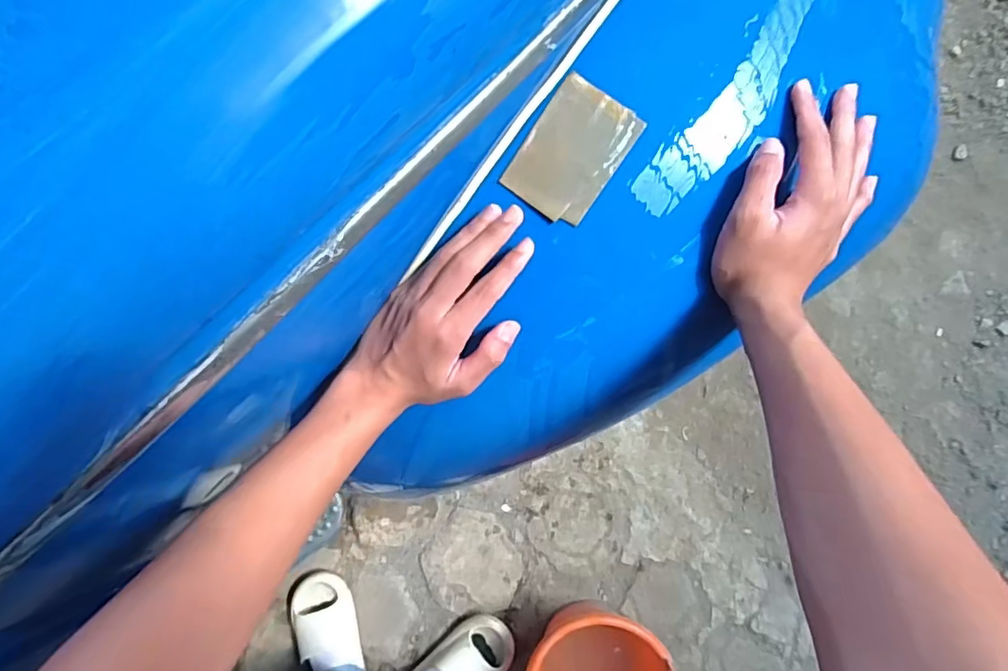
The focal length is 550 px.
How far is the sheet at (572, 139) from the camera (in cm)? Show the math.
Opposite edges: (609, 96), (533, 209)
True size ≈ 9.5 cm
Apparent size = √((609 - 533)² + (209 - 96)²) = 136 px
Depth = focal length · true size / apparent size = 550 · 9.5 / 136 = 38.4 cm
